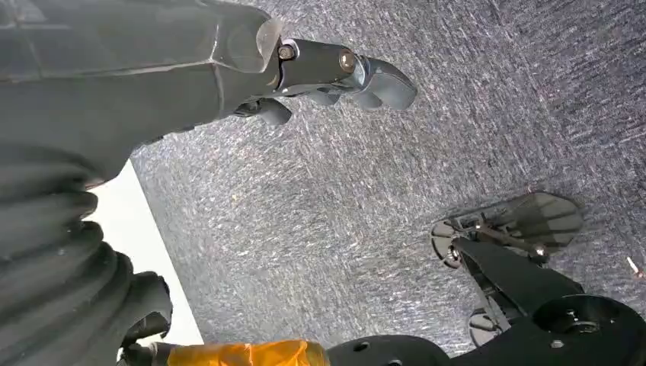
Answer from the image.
What's the range from the camera to pixel (610, 250)? Answer in a sentence. I'd estimate 17.8 in.
What's the range from the camera to pixel (279, 319)? Answer in a sentence. I'd estimate 34.5 in.
What's the range from the camera to pixel (188, 195)? Answer in a sentence. I'd estimate 39.6 in.
What's the range from the camera to pixel (560, 174)? Answer in a sentence. I'd estimate 18.4 in.
What's the range from the camera to pixel (515, 335)? Answer in a sentence. I'd estimate 7.9 in.
What's the range from the camera to pixel (427, 186)? Answer in a sentence. I'd estimate 22.9 in.
For the log: distance between pixel (610, 250) and pixel (188, 195)? Tell me briefly. About 39.2 in.
